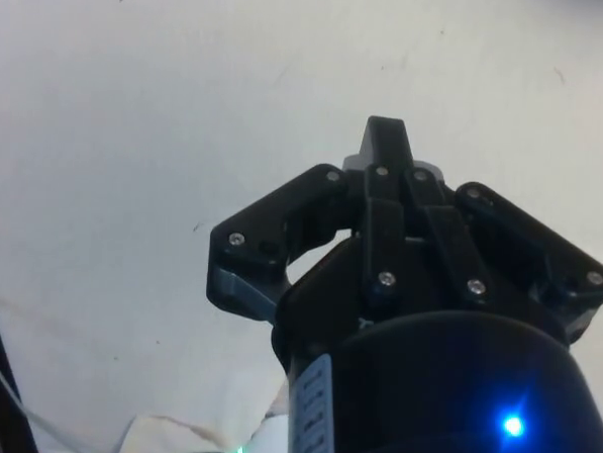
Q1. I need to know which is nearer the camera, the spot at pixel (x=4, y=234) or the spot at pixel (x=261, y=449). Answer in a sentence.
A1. In the depth comparison of the spot at pixel (x=4, y=234) and the spot at pixel (x=261, y=449), the closer one is the spot at pixel (x=4, y=234).

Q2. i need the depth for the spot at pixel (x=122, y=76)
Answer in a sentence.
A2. The z-distance from the camera to the spot at pixel (x=122, y=76) is 508 millimetres.

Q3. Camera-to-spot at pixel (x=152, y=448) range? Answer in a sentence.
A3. The picture puts the spot at pixel (x=152, y=448) at a depth of 778 millimetres.

